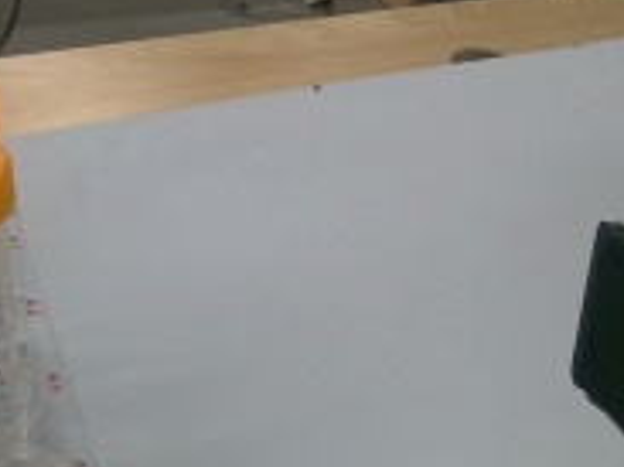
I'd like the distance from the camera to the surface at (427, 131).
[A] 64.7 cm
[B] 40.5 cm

B

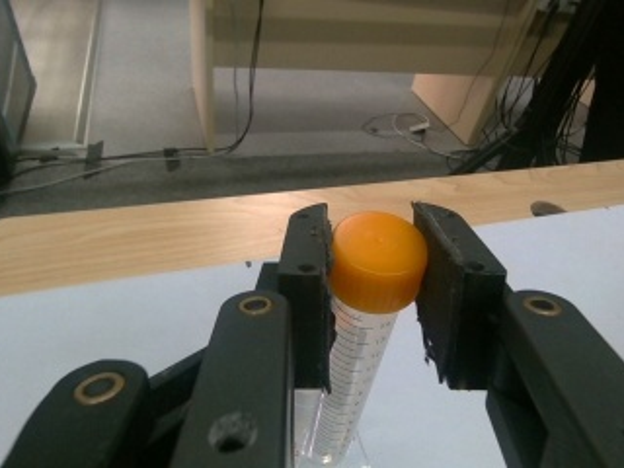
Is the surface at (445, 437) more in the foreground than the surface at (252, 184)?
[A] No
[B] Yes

B

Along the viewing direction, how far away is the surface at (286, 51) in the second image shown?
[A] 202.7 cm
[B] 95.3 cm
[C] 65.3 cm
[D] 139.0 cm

D

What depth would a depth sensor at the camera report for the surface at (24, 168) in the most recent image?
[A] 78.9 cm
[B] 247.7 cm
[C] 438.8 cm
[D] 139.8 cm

D

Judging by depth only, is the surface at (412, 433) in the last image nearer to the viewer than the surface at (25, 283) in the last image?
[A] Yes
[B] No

A

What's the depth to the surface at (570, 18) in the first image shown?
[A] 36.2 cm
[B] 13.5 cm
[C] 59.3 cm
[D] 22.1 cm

C

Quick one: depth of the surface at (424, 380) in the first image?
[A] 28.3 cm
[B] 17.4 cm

A

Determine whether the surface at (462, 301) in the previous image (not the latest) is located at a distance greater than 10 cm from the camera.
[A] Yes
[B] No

A

